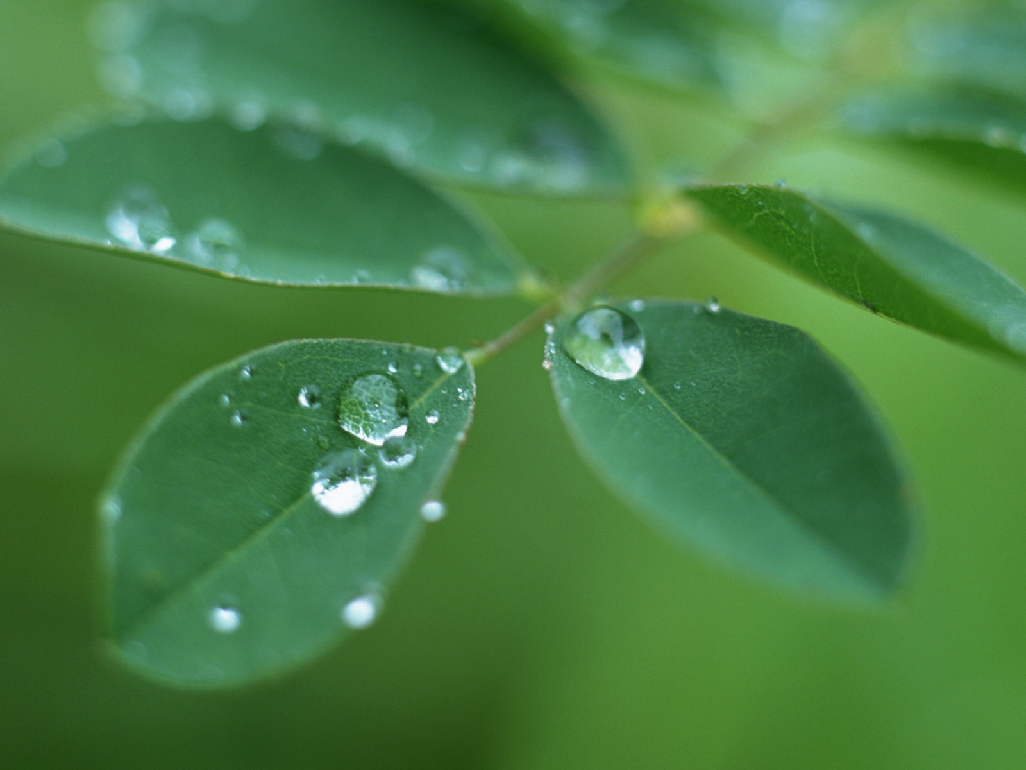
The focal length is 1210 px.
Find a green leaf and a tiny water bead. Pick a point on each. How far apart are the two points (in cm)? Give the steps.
Green leaf: pixel (261, 513), depth ≈ 5.4 cm
Tiny water bead: pixel (606, 343), depth ≈ 5.8 cm
Offset across the image ≈ 1.7 cm
Depth offset = 5.8 - 5.4 = 0.4 cm
Distance = sqrt(offset across the image^2 + depth offset^2) = sqrt(1.7^2 + 0.4^2) = 1.7 cm
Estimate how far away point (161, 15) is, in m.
0.083
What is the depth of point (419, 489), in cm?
5.4
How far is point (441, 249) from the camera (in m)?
0.069
